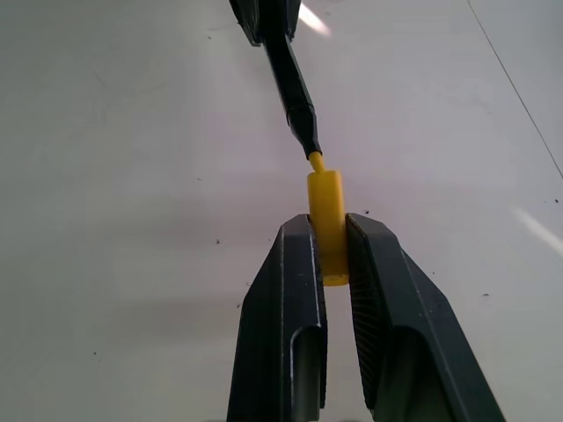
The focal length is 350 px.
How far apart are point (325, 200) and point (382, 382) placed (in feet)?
0.154

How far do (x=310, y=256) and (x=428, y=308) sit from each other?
2.4cm

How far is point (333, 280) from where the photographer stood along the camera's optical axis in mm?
93

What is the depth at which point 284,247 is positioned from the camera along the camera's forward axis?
0.248ft

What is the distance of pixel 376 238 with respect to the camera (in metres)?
0.077

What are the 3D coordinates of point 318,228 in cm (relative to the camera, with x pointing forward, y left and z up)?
(9.4, -1.1, -0.5)

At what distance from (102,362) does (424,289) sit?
0.363 ft

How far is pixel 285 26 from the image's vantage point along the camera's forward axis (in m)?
0.132

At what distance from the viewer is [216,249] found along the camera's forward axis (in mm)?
150

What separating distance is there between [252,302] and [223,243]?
0.290 feet

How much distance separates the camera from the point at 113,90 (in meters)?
0.178

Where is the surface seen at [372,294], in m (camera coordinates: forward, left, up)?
(0.067, -0.019, -0.016)

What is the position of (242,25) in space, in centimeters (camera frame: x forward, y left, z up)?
(14.7, 1.5, 7.9)

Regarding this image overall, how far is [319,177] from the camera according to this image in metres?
0.098

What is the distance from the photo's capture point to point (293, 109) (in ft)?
0.375

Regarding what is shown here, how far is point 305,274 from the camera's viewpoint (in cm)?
6.7

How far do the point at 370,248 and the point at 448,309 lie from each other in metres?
0.018

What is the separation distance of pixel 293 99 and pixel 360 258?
63 mm
